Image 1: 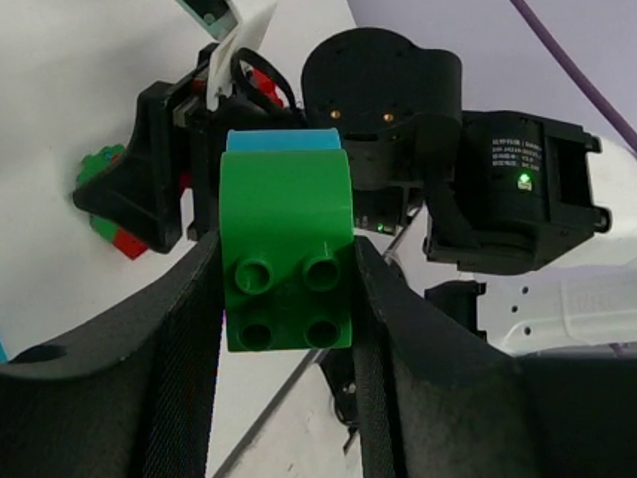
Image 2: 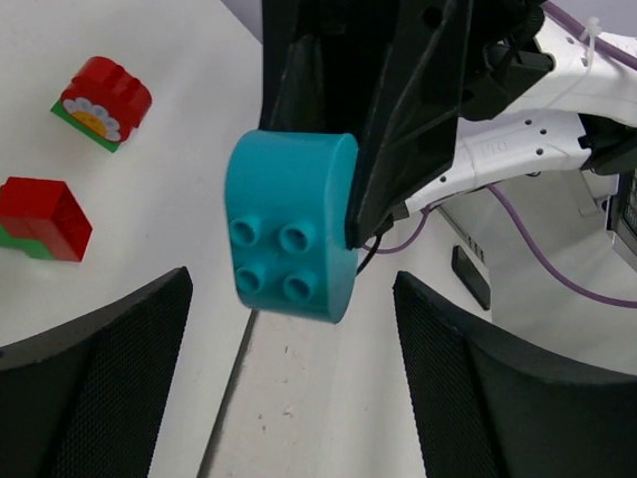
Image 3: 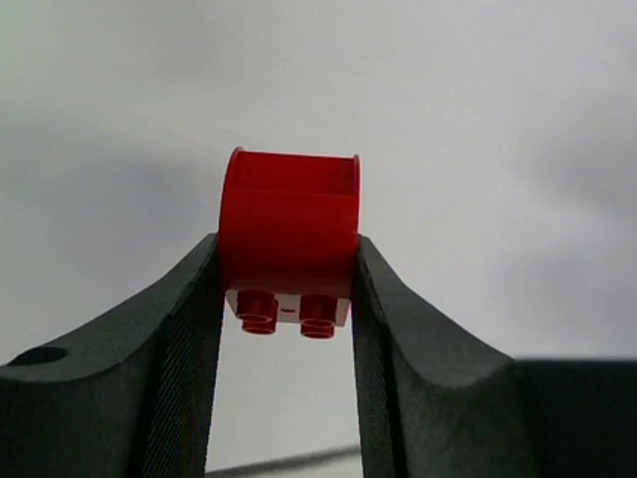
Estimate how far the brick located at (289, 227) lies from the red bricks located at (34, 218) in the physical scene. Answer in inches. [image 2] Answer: 9.4
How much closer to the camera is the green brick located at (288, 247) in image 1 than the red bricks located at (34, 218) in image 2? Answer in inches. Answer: 5.9
